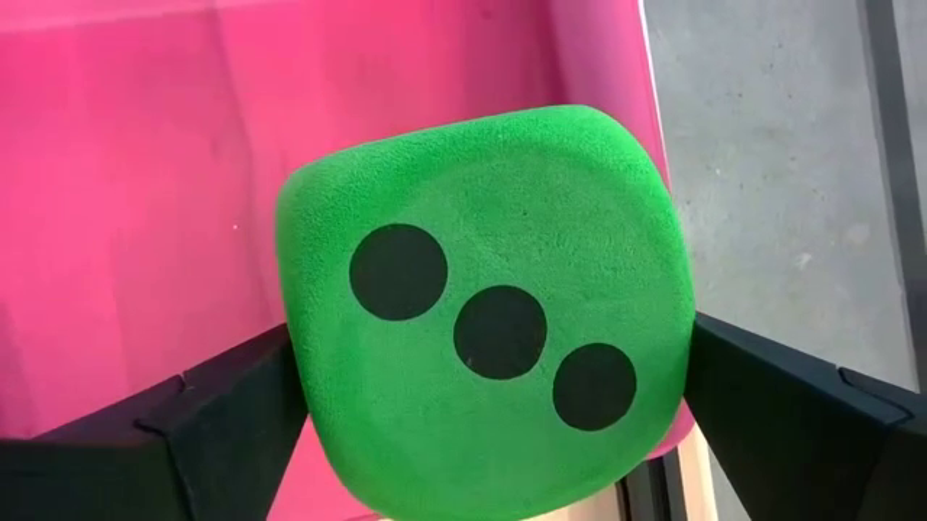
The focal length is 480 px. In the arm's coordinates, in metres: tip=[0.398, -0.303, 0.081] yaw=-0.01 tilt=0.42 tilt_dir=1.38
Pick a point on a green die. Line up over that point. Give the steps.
Green die: pixel (481, 251)
Where the gripper would land: (508, 338)
Offset right in the image ≈ -0.009 m
Offset up in the image ≈ 0.019 m
Image right, in the arm's axes = (cos(yaw), sin(yaw)) = (cos(-0.01), sin(-0.01)) = (1.000, -0.010)
Image up, in the arm's axes = (-sin(yaw), cos(yaw)) = (0.010, 1.000)
Move = offset right × image right + offset up × image up = -0.009 × (1.000, -0.010) + 0.019 × (0.010, 1.000) = (-0.009, 0.019) m
New position = tip + move = (0.398, -0.303) + (-0.009, 0.019) = (0.389, -0.284) m
Length of the move = √((-0.009)² + 0.019²) = 0.021 m
Lined up before moving (within 0.02 m)? 0.021 ≥ 0.02, so no
